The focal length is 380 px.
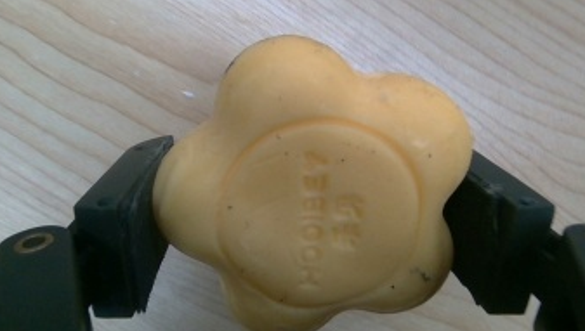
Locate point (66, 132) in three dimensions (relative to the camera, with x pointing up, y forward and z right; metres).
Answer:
(0.011, 0.127, -0.078)

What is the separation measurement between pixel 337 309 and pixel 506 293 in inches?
1.29

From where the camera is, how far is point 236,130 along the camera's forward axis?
0.218 ft

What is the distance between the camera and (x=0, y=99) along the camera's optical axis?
0.406ft

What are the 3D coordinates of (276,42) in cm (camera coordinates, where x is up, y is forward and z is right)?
(2.2, 6.8, -0.3)

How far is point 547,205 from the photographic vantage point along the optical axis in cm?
7.0

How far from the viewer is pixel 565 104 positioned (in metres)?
0.137

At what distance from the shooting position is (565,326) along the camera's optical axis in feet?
0.213

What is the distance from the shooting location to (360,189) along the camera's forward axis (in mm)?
64

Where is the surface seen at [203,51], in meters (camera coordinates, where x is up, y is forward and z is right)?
(0.039, 0.126, -0.030)

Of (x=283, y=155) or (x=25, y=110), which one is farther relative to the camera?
(x=25, y=110)

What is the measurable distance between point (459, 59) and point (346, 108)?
8.8cm

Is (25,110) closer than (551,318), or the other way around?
(551,318)

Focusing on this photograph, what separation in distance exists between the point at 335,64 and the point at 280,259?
0.117 ft

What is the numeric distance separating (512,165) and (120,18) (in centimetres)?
14.7

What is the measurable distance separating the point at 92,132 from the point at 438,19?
126mm

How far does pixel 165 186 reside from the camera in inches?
2.87

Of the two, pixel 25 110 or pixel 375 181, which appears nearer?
pixel 375 181

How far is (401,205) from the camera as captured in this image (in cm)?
6.6

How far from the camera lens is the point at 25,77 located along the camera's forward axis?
0.405ft

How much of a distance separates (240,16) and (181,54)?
0.079ft
